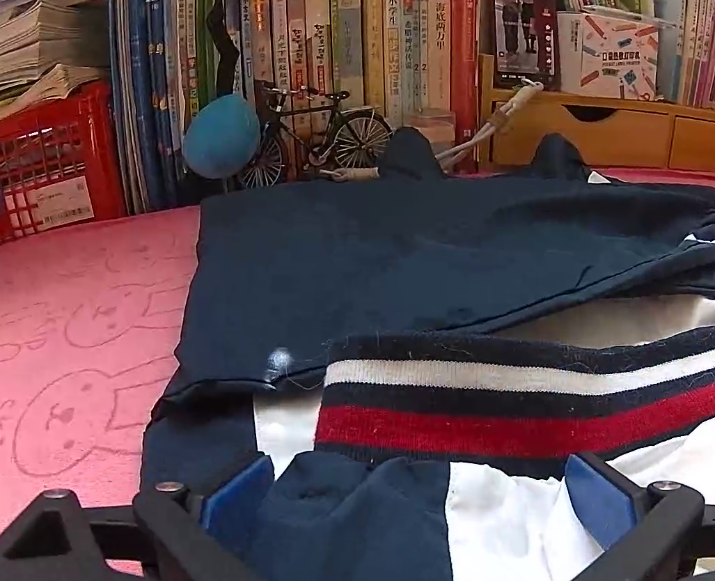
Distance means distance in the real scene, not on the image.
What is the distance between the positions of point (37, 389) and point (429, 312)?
0.708 feet

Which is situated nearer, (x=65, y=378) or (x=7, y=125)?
(x=65, y=378)

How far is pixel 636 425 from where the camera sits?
14.6 cm

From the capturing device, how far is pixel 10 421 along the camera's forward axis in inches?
8.67

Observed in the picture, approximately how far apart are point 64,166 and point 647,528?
52.1 cm

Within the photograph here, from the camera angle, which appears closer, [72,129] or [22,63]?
[22,63]

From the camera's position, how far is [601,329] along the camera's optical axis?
0.231 metres

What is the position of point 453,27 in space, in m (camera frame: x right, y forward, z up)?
(0.091, 0.481, 0.275)

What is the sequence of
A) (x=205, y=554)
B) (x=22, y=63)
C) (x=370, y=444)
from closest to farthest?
(x=205, y=554), (x=370, y=444), (x=22, y=63)

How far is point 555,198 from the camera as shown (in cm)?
32.8

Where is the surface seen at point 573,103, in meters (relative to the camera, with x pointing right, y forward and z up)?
(0.228, 0.503, 0.209)

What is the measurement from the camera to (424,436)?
0.504 feet

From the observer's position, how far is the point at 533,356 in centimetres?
15.8

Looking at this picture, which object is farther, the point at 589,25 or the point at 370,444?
the point at 589,25

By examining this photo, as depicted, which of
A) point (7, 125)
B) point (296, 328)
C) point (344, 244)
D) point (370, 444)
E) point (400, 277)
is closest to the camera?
point (370, 444)

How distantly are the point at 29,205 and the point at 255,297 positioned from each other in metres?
0.357

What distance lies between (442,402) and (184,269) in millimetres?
255

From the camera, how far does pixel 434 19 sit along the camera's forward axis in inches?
19.07

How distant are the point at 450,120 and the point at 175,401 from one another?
15.98 inches

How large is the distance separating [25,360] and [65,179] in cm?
24.2

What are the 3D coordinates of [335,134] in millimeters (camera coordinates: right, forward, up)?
(-24, 507, 157)

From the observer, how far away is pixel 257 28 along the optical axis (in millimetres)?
457

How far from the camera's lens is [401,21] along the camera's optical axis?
0.484 m
